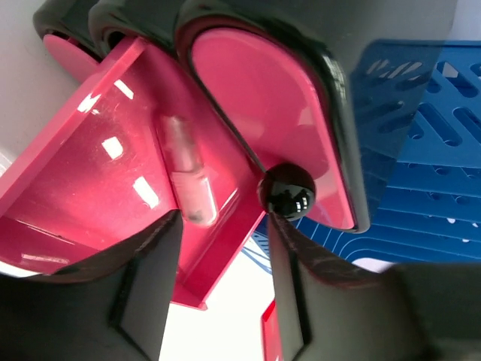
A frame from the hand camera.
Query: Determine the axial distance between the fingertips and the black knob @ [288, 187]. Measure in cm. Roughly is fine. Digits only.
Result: 1
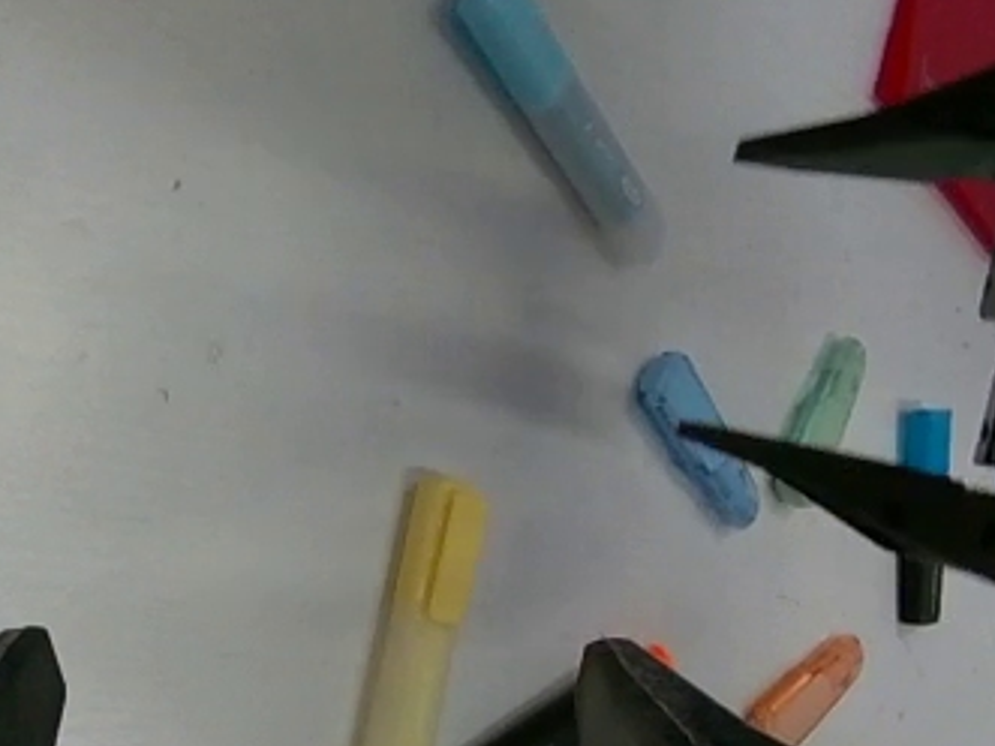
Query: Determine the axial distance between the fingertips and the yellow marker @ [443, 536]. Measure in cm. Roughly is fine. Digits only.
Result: 14
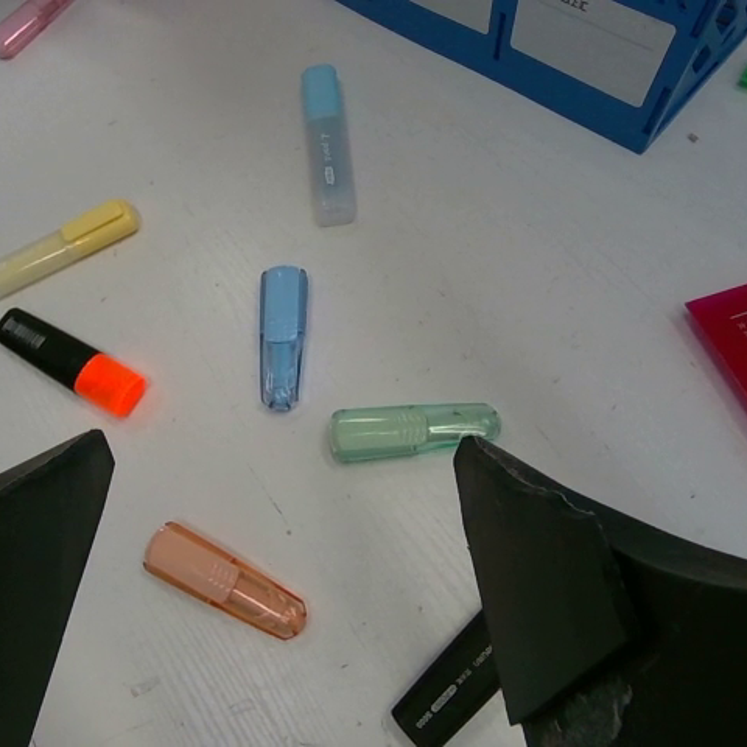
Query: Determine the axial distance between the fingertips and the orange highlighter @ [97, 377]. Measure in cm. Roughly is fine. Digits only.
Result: 13
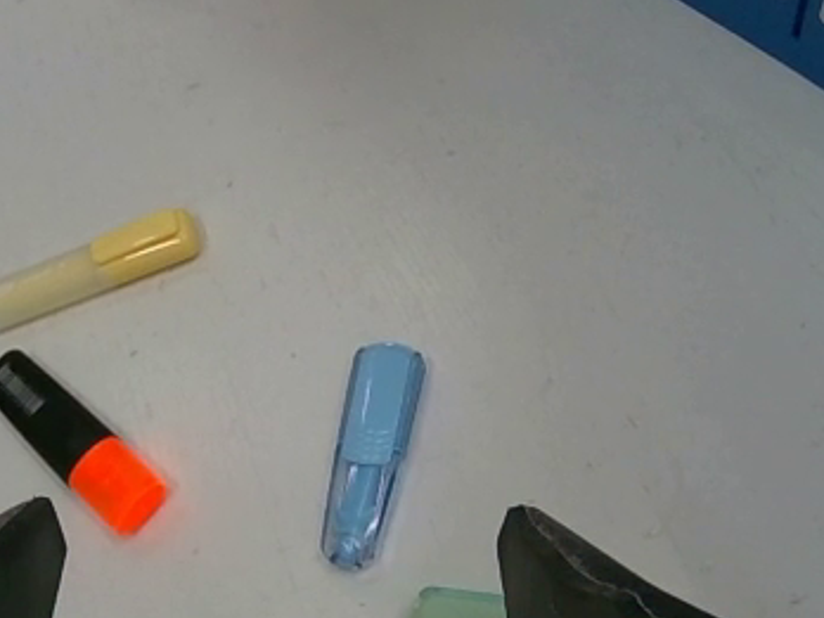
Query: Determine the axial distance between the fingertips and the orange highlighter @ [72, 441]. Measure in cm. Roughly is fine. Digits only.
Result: 15
